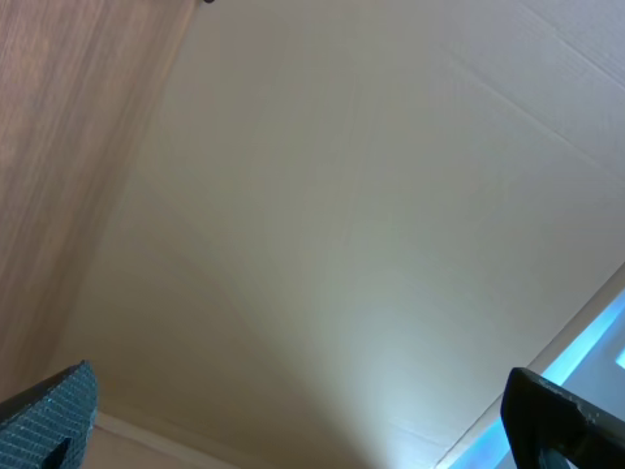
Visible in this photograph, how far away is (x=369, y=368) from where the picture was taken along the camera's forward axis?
72.6cm

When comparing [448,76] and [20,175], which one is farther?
[448,76]

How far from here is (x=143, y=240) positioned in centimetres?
61.7

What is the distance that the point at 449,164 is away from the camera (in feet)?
1.97

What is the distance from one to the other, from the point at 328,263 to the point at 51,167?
15.74 inches

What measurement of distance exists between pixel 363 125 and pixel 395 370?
0.42m

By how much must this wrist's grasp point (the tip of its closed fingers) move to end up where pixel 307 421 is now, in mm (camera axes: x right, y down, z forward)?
(-5, 304, 669)

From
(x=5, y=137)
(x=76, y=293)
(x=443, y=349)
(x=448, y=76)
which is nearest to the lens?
(x=5, y=137)

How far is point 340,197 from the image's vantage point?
610 millimetres

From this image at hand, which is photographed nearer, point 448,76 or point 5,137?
point 5,137

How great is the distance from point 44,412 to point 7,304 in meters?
0.41

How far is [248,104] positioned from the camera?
0.56 m

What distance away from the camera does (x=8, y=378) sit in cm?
50.6

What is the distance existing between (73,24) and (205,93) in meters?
0.27

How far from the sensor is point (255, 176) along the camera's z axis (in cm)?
59.2

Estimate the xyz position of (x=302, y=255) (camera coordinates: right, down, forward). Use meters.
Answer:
(-0.015, 0.032, 0.641)

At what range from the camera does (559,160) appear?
0.61 m

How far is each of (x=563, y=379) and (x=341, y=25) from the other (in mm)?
698

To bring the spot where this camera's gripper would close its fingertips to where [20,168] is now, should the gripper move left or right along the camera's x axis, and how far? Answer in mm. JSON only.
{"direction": "left", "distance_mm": 214}

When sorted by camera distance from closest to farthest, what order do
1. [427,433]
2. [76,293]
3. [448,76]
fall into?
[448,76] < [76,293] < [427,433]

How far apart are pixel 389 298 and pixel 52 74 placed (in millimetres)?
539

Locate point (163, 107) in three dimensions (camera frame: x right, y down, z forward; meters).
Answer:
(-0.198, -0.168, 0.552)

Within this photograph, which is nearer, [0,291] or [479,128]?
[0,291]

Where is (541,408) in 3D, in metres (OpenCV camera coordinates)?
(0.044, 0.033, 0.082)

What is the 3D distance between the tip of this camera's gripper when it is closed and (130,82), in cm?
43.0

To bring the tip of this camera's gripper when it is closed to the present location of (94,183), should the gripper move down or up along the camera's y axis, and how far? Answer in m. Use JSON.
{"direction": "up", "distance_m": 0.093}

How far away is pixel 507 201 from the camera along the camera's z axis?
626 mm
